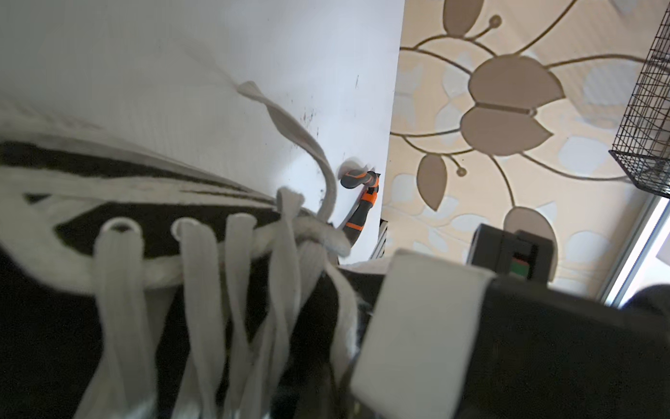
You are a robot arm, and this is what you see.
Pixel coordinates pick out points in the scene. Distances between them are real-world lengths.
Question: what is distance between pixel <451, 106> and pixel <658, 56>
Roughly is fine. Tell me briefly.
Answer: About 10 in.

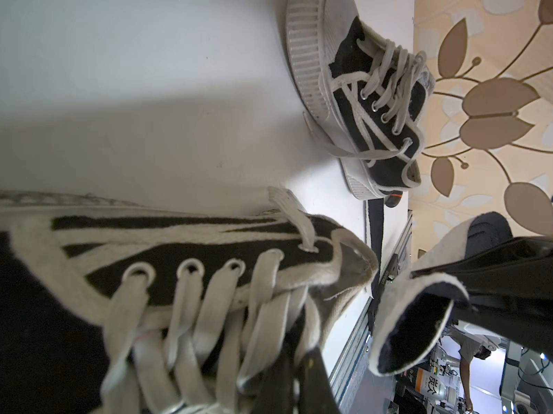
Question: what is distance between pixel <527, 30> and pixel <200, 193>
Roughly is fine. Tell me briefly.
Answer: About 28 in.

